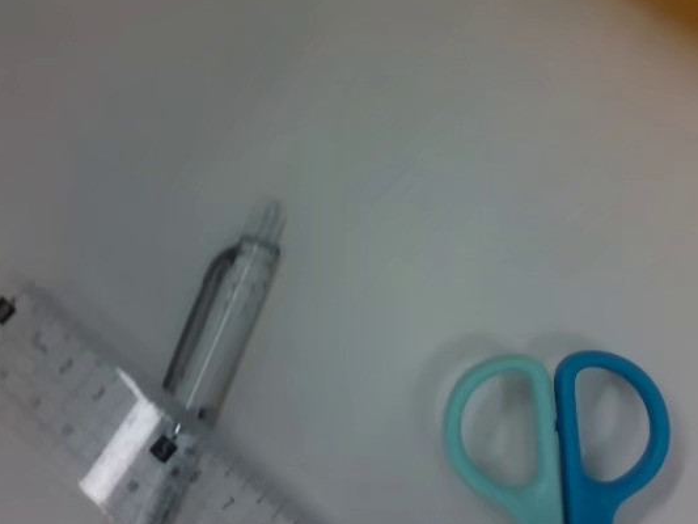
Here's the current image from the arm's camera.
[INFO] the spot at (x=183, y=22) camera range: 22.0cm
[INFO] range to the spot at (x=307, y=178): 21.0cm
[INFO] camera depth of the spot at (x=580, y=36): 21.3cm
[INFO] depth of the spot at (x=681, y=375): 19.6cm
